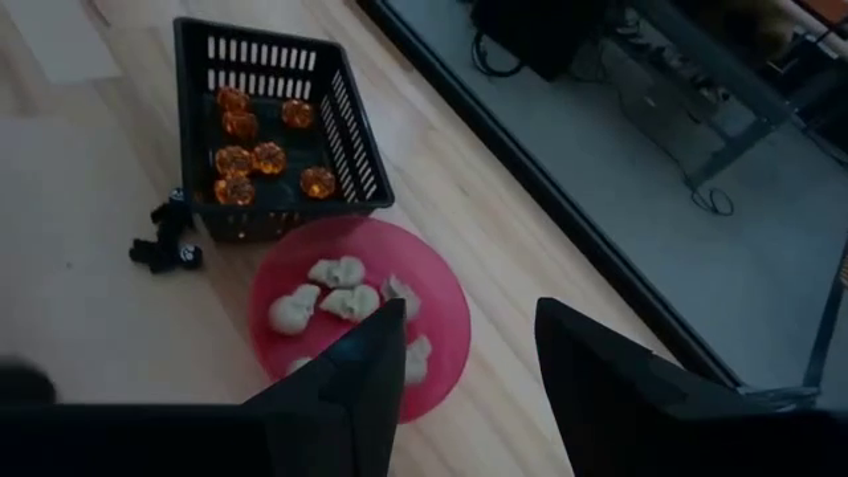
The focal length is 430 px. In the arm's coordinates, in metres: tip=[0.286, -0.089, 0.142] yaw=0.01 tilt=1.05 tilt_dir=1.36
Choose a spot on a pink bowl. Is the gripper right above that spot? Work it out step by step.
Pink bowl: pixel (444, 298)
Going straight down, the gripper lands at: (340, 444)
Gap right in the picture ~ 0.047 m
Gap up in the picture ~ 0.080 m
Picture right, in the arm's axes = (cos(yaw), sin(yaw)) = (cos(0.01), sin(0.01)) = (1.000, 0.010)
Picture up, in the arm's axes = (-sin(yaw), cos(yaw)) = (-0.010, 1.000)
Move = gap right * picture right + gap up * picture up = 0.047 * (1.000, 0.010) + 0.080 * (-0.010, 1.000) = (0.046, 0.080) m
Target = tip + move = (0.286, -0.089) + (0.046, 0.080) = (0.332, -0.009) m
Length of the move = sqrt(0.046**2 + 0.080**2) = 0.092 m
Lined up (within 0.02 m)? 0.092 >= 0.02, so no
